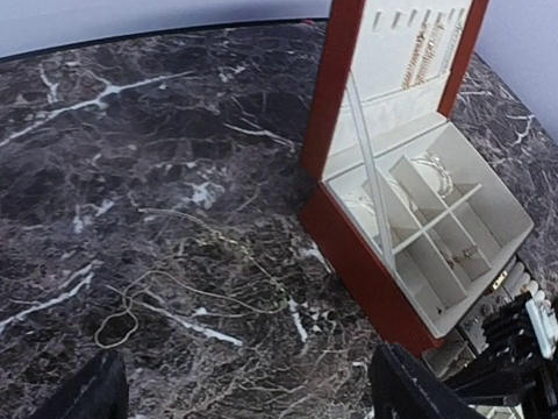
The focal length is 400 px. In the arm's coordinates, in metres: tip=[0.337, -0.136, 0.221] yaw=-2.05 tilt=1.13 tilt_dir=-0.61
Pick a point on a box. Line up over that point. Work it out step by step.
Box: pixel (415, 186)
Spot straight below the gripper: (176, 411)
Offset right in the picture ≈ 0.243 m
Offset up in the picture ≈ 0.223 m
Picture right, in the arm's axes = (cos(yaw), sin(yaw)) = (cos(-2.05), sin(-2.05)) = (-0.461, -0.887)
Picture up, in the arm's axes = (-sin(yaw), cos(yaw)) = (0.887, -0.461)
Move = offset right · picture right + offset up · picture up = 0.243 · (-0.461, -0.887) + 0.223 · (0.887, -0.461) = (0.086, -0.318) m
Target = tip + move = (0.337, -0.136) + (0.086, -0.318) = (0.423, -0.454) m
Distance to move = √(0.086² + (-0.318)²) = 0.329 m
Lined up before the move (within 0.02 m)? 0.329 ≥ 0.02, so no
